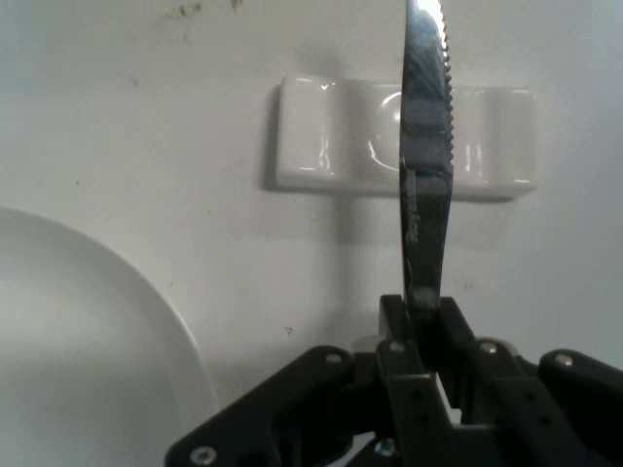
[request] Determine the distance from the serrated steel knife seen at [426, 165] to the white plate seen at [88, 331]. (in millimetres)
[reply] About 149 millimetres.
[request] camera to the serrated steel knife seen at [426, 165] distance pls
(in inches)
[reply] Roughly 6.3 inches.
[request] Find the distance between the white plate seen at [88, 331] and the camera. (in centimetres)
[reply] 23.0 centimetres from the camera.
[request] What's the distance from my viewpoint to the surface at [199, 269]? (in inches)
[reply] The camera is 9.5 inches from the surface at [199, 269].
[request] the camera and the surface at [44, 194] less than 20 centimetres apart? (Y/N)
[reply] N
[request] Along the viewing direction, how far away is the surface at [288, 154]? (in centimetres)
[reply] Around 22.9 centimetres.
